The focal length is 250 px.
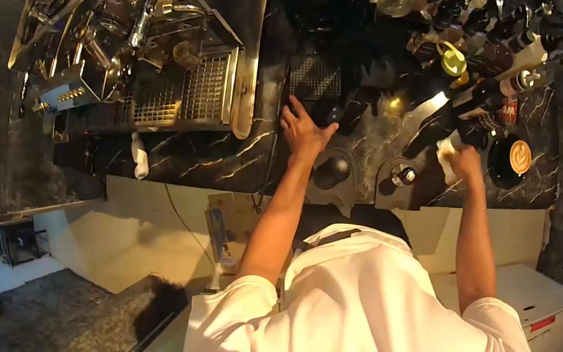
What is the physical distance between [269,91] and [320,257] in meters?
0.45

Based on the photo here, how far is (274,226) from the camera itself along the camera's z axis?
457 millimetres

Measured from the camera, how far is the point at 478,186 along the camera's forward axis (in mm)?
385

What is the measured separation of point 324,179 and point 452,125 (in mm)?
392

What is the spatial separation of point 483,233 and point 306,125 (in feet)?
1.46

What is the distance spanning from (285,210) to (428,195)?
41.3cm

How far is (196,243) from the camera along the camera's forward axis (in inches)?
69.01

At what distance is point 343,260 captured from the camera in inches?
16.61

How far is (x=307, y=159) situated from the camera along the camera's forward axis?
509 millimetres

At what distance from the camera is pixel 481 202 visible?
1.225 ft

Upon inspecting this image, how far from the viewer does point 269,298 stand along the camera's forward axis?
14.04 inches

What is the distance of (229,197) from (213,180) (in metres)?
0.96

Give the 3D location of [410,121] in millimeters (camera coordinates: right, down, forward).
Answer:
(334, -143, 583)

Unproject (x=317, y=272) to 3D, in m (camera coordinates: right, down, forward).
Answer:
(0.060, 0.171, 0.420)

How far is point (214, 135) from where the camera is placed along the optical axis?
69.2 cm

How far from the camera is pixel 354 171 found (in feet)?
2.03

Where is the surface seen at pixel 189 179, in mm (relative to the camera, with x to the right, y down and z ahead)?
(-282, 13, 728)

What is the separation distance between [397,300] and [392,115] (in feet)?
1.58
